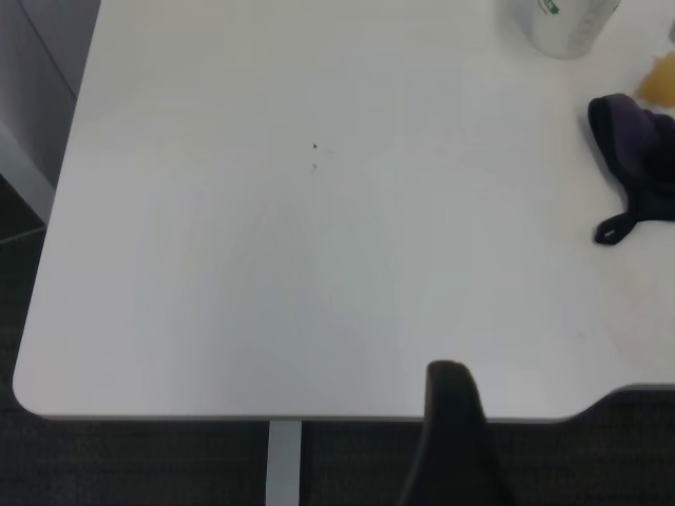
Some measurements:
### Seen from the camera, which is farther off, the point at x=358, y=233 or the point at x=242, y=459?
the point at x=242, y=459

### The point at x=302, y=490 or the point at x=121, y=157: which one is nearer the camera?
the point at x=121, y=157

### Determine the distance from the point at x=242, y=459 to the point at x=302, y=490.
roughly 0.130 m

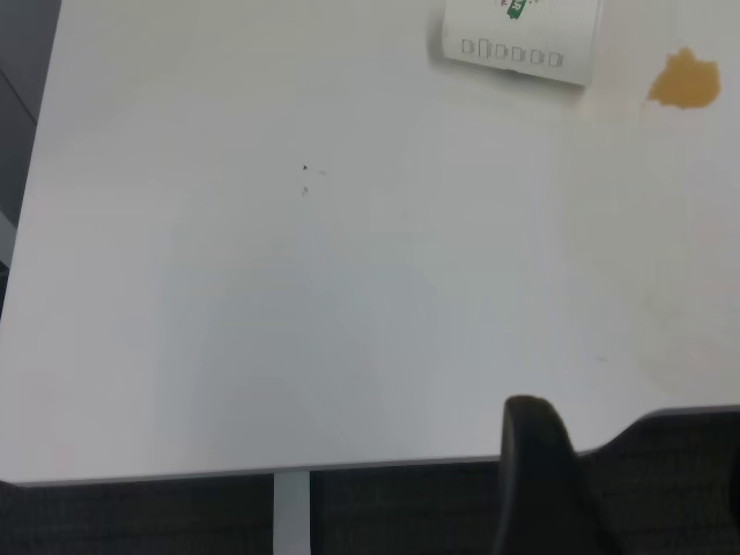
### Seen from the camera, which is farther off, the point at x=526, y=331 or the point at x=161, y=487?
the point at x=161, y=487

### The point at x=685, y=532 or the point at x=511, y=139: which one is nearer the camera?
the point at x=511, y=139

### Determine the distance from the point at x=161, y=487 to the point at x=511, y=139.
roughly 0.964 m

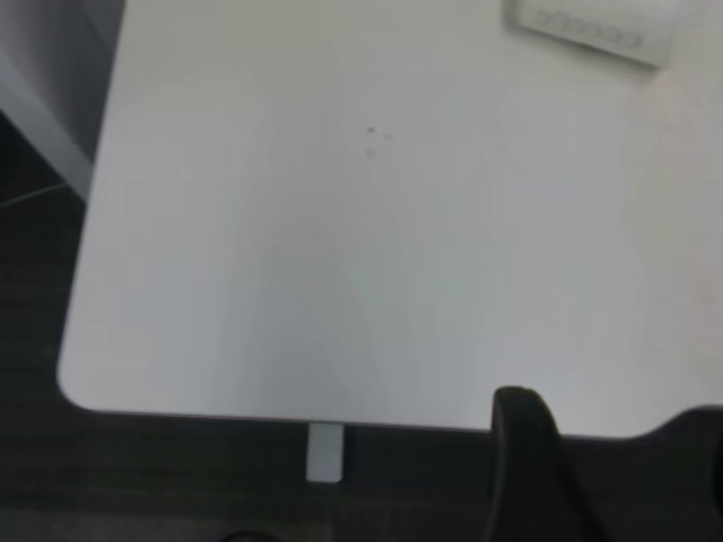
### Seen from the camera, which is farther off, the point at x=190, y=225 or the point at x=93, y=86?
the point at x=93, y=86

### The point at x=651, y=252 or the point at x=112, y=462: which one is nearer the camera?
the point at x=651, y=252

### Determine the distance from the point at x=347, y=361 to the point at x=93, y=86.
roughly 0.369 m

